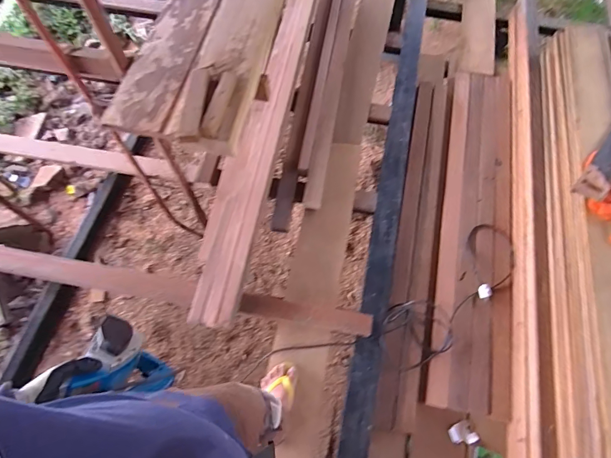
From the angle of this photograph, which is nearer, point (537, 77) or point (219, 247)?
point (219, 247)

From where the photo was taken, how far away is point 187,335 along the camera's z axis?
227.9 centimetres

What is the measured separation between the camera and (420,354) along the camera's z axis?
1311mm

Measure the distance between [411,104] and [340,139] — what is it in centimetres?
44.4

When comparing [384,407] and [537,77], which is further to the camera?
[537,77]

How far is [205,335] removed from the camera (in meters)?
2.260

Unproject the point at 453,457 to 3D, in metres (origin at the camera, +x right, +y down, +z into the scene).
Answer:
(0.505, 0.777, 1.219)

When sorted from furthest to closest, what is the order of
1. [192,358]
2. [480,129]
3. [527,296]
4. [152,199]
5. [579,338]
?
1. [152,199]
2. [192,358]
3. [480,129]
4. [527,296]
5. [579,338]

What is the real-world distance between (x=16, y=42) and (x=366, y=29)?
155.4 cm

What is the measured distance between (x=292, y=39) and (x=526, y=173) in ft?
4.180

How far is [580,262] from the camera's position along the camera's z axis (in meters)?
1.186

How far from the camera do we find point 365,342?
4.222ft

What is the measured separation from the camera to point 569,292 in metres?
1.193

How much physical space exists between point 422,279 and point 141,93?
114.8 centimetres

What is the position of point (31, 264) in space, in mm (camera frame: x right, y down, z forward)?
(-986, 128, 1434)

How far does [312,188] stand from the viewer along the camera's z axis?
5.074 ft

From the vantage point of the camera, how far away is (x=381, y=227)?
58.20 inches

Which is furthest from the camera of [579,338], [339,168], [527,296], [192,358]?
[192,358]

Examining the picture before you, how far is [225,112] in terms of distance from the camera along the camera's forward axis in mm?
914

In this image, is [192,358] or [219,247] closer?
[219,247]

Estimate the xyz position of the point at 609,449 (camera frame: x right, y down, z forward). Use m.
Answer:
(0.843, 0.613, 0.958)

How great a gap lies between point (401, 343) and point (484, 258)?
48.5cm

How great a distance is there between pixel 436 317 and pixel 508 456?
0.489m
